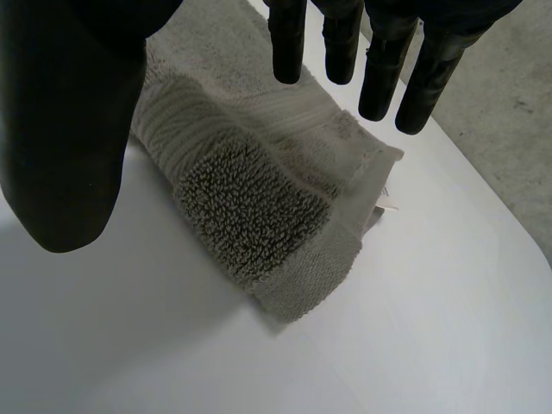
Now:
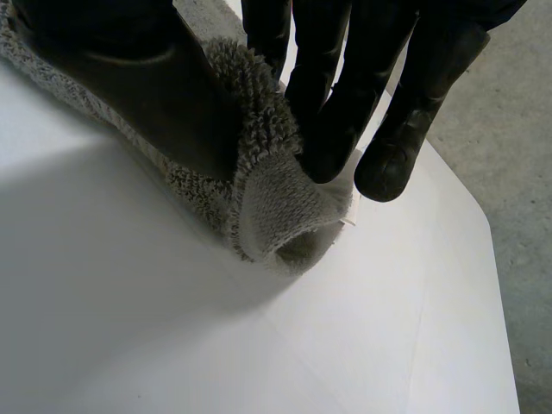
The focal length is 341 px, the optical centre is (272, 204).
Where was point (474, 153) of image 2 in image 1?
[535, 193]
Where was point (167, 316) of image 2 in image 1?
[277, 396]
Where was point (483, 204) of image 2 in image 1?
[544, 247]
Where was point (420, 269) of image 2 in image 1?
[484, 331]
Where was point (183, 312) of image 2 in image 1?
[289, 392]
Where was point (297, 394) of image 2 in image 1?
out of view
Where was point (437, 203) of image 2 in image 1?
[497, 252]
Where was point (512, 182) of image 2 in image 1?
out of view
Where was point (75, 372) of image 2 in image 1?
out of view
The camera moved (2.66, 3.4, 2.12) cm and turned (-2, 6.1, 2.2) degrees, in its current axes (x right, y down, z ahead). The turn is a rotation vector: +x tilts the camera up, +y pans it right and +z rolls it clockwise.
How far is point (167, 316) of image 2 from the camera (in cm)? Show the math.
Match in image 1: (277, 396)
Lens distortion: small
With the camera's turn undone = (277, 396) rotated by (2, -6.1, -2.2) degrees = (248, 382)
Parallax in x = 248 - 167 = 81 px
Pixels from centre = 248 - 272 = -24 px
Depth = (focal length × move right - pixels from centre × move ahead) / parallax = (341 × 2.66 - (-24) × 2.12) / 81 = (907.06 - (-50.88)) / 81 = 957.94 / 81 = 11.8 cm
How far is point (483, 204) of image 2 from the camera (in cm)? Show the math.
Match in image 1: (544, 247)
Lens distortion: small
With the camera's turn undone = (544, 247) rotated by (2, -6.1, -2.2) degrees = (489, 223)
Parallax in y = 223 - 204 = 19 px
Pixels from centre = 223 - 204 = 19 px
Depth = (focal length × move down - pixels from centre × move ahead) / parallax = (341 × 3.4 - 19 × 2.12) / 19 = (1159.4 - 40.28) / 19 = 1119.12 / 19 = 58.9 cm
